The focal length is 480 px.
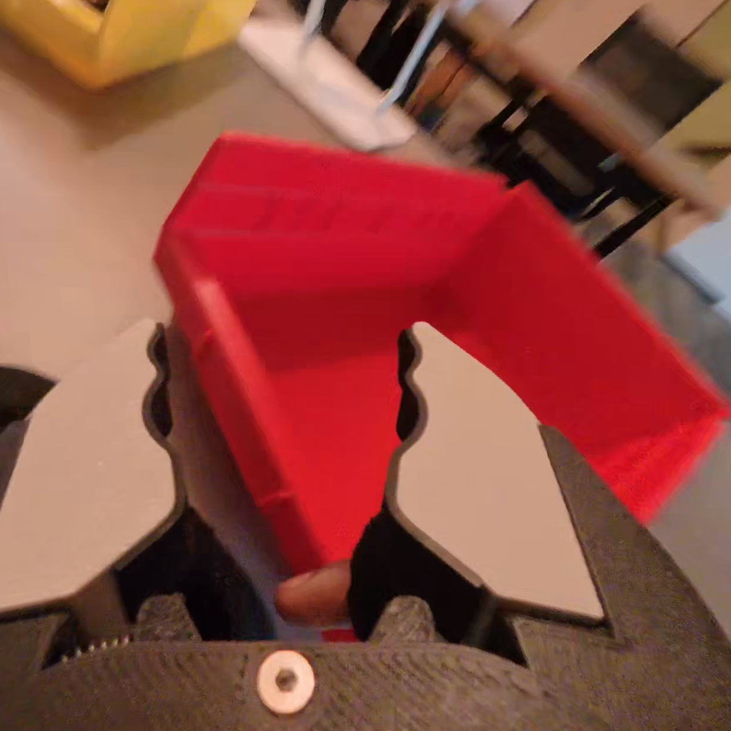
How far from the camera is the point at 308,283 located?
12.64 inches

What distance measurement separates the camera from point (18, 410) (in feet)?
0.539

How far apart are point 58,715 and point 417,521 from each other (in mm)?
50

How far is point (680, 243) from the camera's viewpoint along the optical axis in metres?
4.259

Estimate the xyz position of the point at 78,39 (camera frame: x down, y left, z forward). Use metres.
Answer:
(-0.221, 0.194, 0.287)

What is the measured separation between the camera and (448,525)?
0.075 metres

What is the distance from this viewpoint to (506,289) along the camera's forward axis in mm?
410

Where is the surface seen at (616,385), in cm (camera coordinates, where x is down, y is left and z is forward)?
(1.3, -17.1, 37.2)

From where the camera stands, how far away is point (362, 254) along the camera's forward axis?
1.094ft

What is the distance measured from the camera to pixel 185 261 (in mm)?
216

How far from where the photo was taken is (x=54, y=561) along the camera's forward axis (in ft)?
0.196

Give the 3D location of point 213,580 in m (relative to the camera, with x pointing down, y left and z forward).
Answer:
(0.081, 0.059, 0.176)

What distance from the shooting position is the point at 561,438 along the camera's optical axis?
95 millimetres
